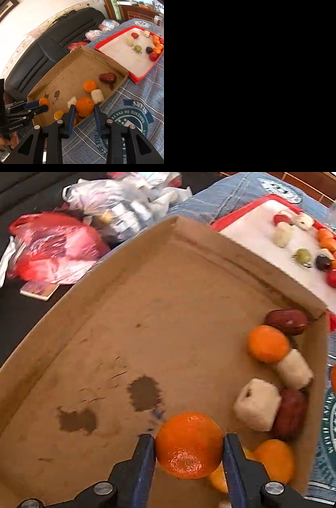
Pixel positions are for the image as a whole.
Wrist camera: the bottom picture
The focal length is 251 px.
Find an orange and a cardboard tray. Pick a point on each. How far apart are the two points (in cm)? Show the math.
Orange: pixel (189, 445), depth ≈ 10.8 cm
Cardboard tray: pixel (103, 337), depth ≈ 18.6 cm
Gap across the image ≈ 9.0 cm
Depth gap = 18.6 − 10.8 = 7.8 cm
Total distance = √(gap across the image² + depth gap²) = √(9.0² + 7.8²) = 11.9 cm
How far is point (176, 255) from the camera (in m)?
0.25
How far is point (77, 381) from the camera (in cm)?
16.5
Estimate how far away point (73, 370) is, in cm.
16.8
